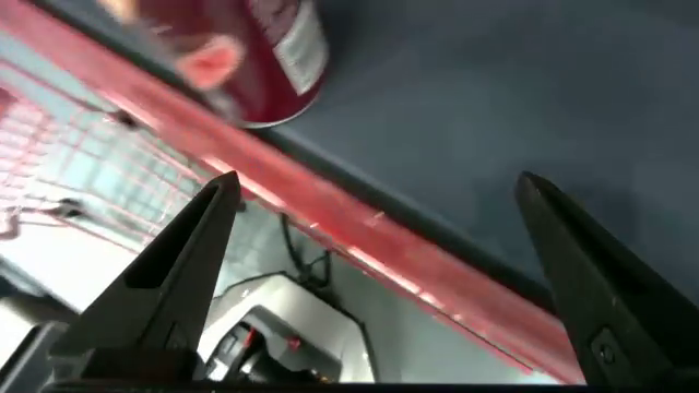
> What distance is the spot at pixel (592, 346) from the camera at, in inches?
Around 3.3in
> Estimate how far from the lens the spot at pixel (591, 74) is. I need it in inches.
Around 6.4in
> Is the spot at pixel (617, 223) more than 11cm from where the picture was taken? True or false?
True
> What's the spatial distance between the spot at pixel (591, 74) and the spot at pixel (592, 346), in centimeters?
Around 13.1cm
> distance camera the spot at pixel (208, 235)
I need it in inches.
Around 3.9in
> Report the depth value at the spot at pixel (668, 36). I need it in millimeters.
Around 162mm
